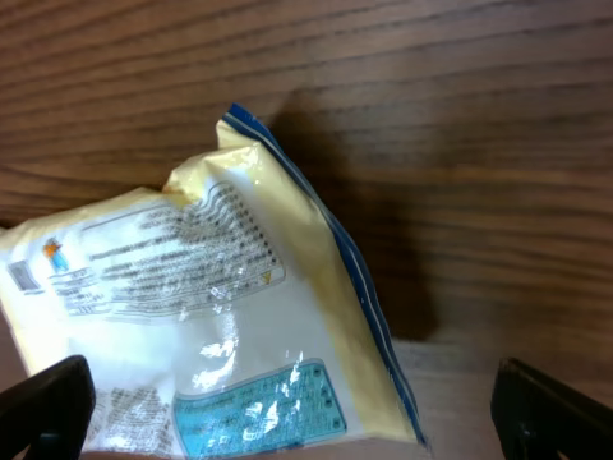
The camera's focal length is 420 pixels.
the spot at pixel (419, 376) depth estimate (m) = 0.185
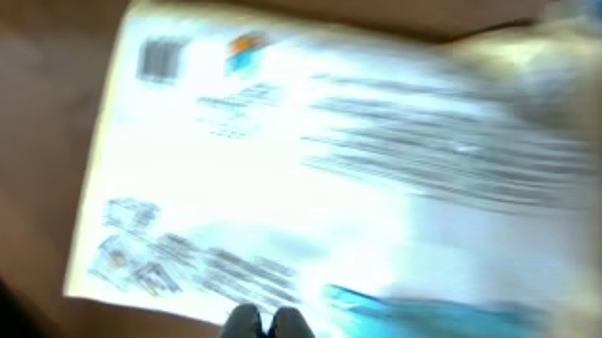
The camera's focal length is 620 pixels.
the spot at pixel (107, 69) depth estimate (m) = 0.293
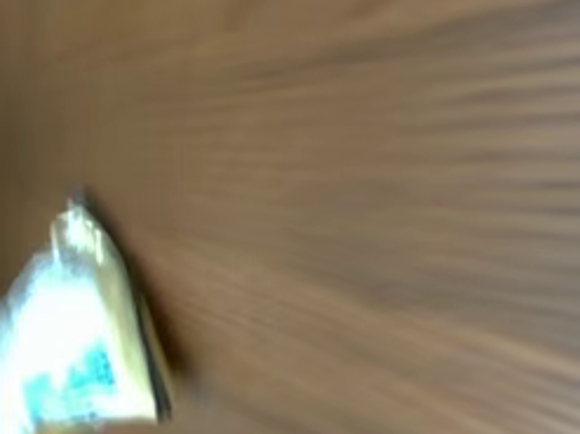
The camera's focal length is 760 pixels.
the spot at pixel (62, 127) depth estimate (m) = 0.442
